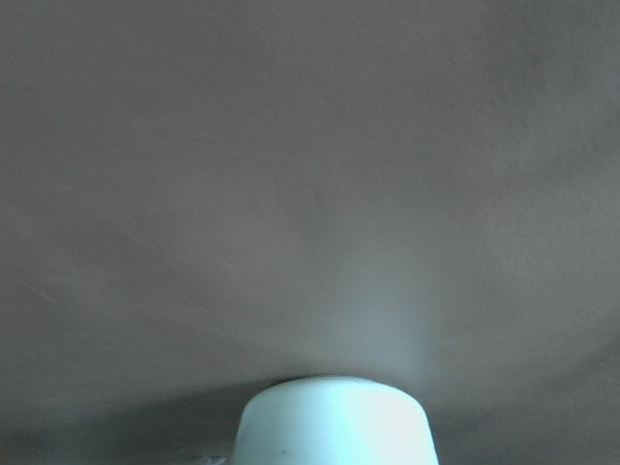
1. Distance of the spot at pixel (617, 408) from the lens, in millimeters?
154 millimeters.
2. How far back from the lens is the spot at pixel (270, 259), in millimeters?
94 millimeters.
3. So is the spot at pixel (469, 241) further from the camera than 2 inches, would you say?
Yes.
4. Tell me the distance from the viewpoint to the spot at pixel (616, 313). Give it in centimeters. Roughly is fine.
11 centimeters.
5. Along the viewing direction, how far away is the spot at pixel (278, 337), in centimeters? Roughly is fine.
12 centimeters.
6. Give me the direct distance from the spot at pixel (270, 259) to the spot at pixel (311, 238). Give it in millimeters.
11 millimeters.
